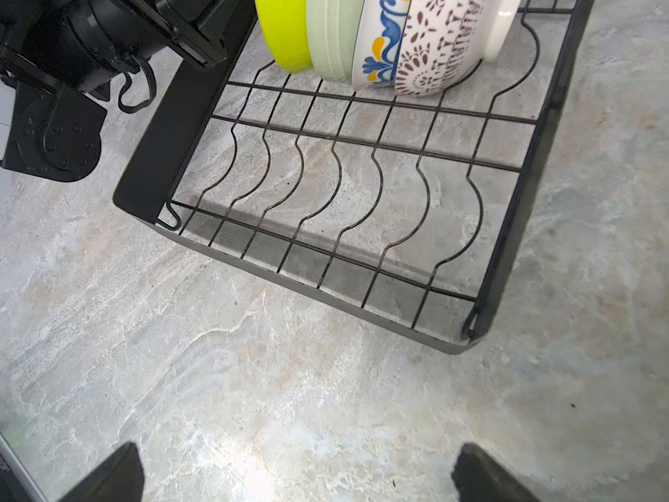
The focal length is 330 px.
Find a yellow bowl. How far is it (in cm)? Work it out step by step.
Position in the image: (295, 50)
Edge pixels: (261, 26), (306, 23)
Span in pixels = sqrt((306 - 261)^2 + (26 - 23)^2) = 45 px
Physical span: about 3.2 cm
Distance = focal length * physical span / span in pixels = 330 * 3.2 / 45 = 23.5 cm
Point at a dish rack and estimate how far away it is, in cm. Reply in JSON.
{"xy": [364, 196], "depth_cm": 27.9}
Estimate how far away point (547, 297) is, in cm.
22.2
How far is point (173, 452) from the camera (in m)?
0.280
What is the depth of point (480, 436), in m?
0.214
